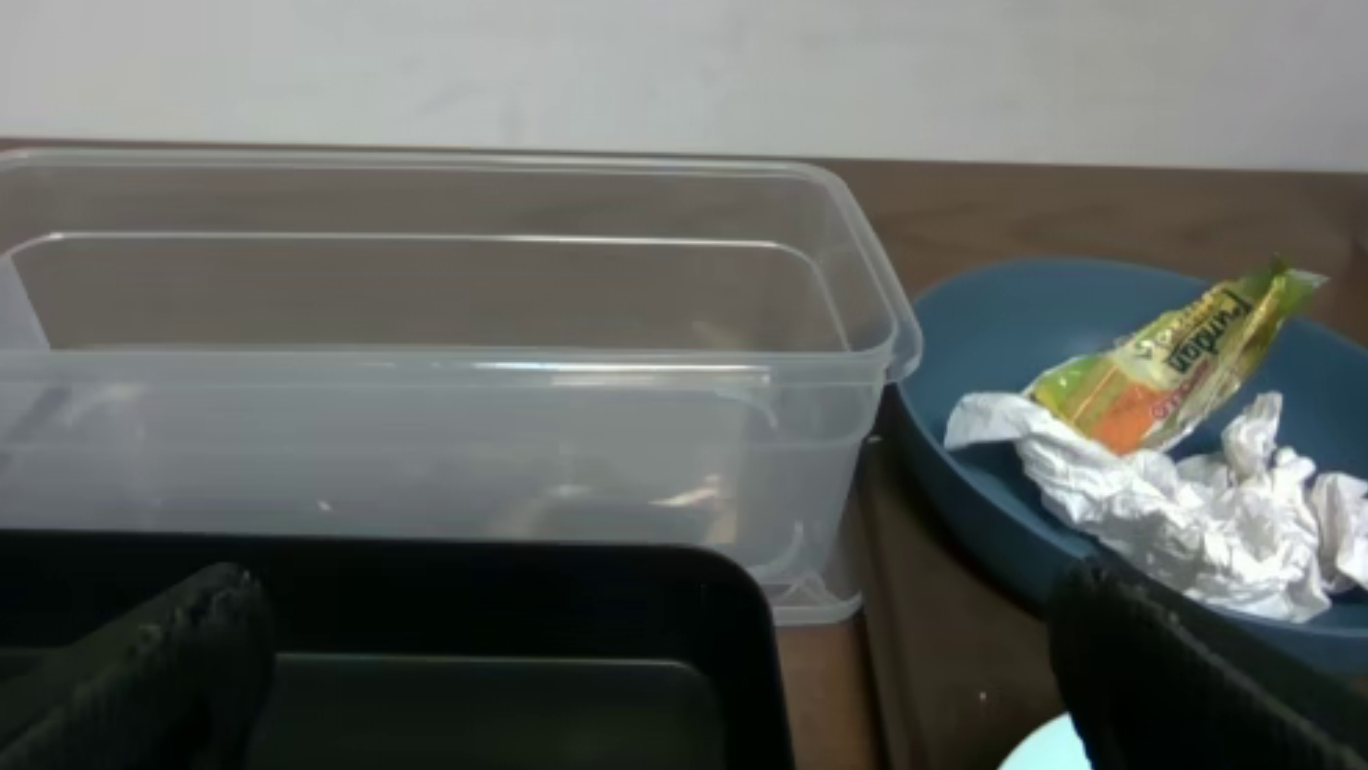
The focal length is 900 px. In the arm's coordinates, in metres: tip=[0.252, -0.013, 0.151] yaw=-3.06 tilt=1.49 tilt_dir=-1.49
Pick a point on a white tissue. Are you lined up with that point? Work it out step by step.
White tissue: pixel (1261, 541)
Going straight down, the gripper lands: below the picture
Error right in the picture ≈ 0.195 m
Error up in the picture ≈ 0.133 m
Picture right, in the arm's axes = (cos(yaw), sin(yaw)) = (cos(-3.06), sin(-3.06)) = (-0.997, -0.082)
Picture up, in the arm's axes = (-sin(yaw), cos(yaw)) = (0.082, -0.997)
Move = error right × picture right + error up × picture up = 0.195 × (-0.997, -0.082) + 0.133 × (0.082, -0.997) = (-0.184, -0.149) m
Target = tip + move = (0.252, -0.013) + (-0.184, -0.149) = (0.068, -0.162) m
Distance to move = √((-0.184)² + (-0.149)²) = 0.237 m
Lined up (within 0.02 m)? 0.237 ≥ 0.02, so no
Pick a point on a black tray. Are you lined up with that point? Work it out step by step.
Black tray: pixel (497, 663)
Going straight down, the gripper lands: below the picture
Error right in the picture ≈ -0.037 m
Error up in the picture ≈ 0.108 m
Picture right, in the arm's axes = (cos(yaw), sin(yaw)) = (cos(-3.06), sin(-3.06)) = (-0.997, -0.082)
Picture up, in the arm's axes = (-sin(yaw), cos(yaw)) = (0.082, -0.997)
Move = error right × picture right + error up × picture up = -0.037 × (-0.997, -0.082) + 0.108 × (0.082, -0.997) = (0.046, -0.105) m
Target = tip + move = (0.252, -0.013) + (0.046, -0.105) = (0.298, -0.118) m
Distance to move = √(0.046² + (-0.105)²) = 0.115 m
Lined up (within 0.02 m)? 0.115 ≥ 0.02, so no
